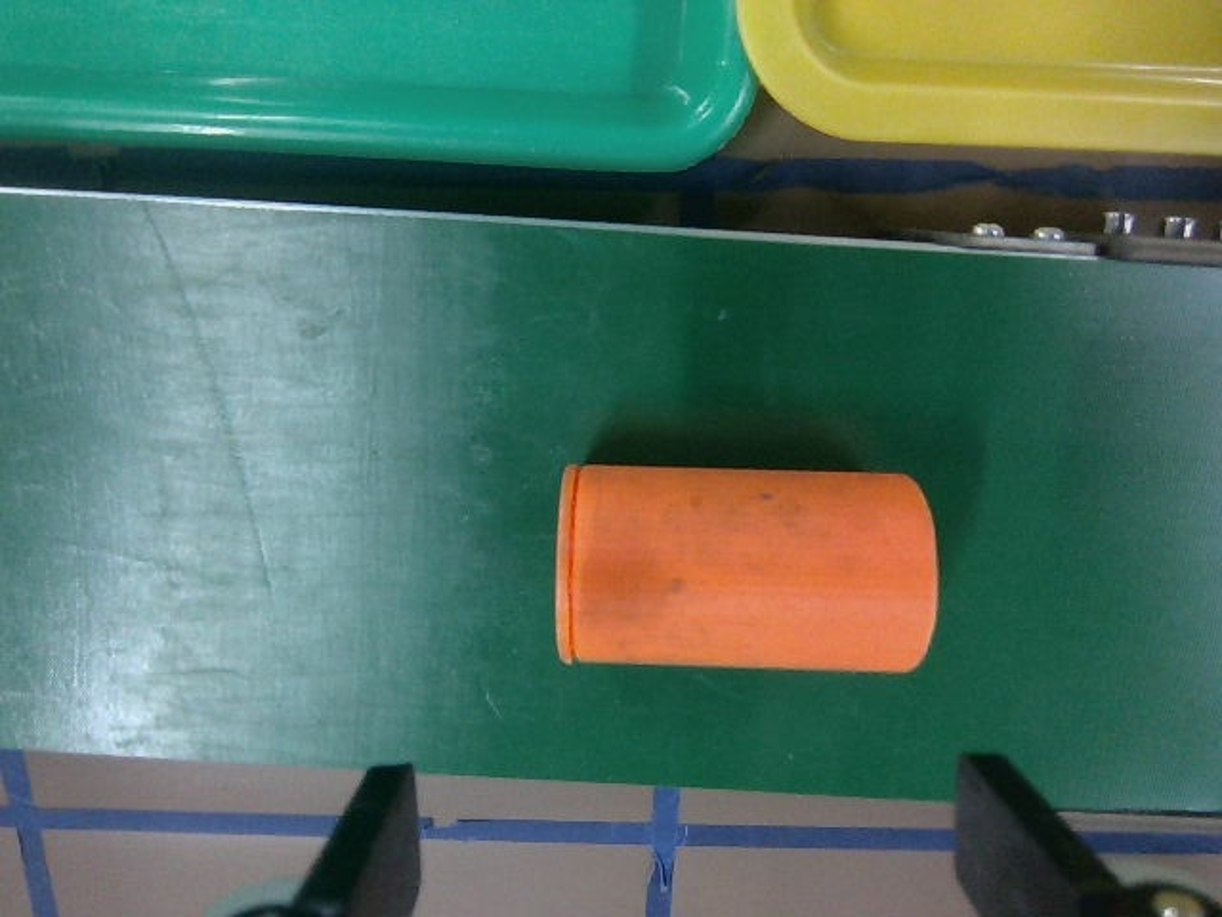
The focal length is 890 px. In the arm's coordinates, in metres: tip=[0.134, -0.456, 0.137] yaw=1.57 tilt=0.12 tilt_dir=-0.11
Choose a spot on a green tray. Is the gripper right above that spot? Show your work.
Green tray: at (575, 85)
Going straight down, the gripper lands at: (669, 667)
Error right in the picture ≈ -0.022 m
Error up in the picture ≈ 0.139 m
Picture right, in the arm's axes = (cos(yaw), sin(yaw)) = (cos(1.57), sin(1.57)) = (0.001, 1.000)
Picture up, in the arm's axes = (-sin(yaw), cos(yaw)) = (-1.000, 0.001)
Move = error right × picture right + error up × picture up = -0.022 × (0.001, 1.000) + 0.139 × (-1.000, 0.001) = (-0.139, -0.022) m
New position = tip + move = (0.134, -0.456) + (-0.139, -0.022) = (-0.005, -0.478) m
Distance to move = √((-0.139)² + (-0.022)²) = 0.141 m
Lined up (within 0.02 m)? 0.141 ≥ 0.02, so no
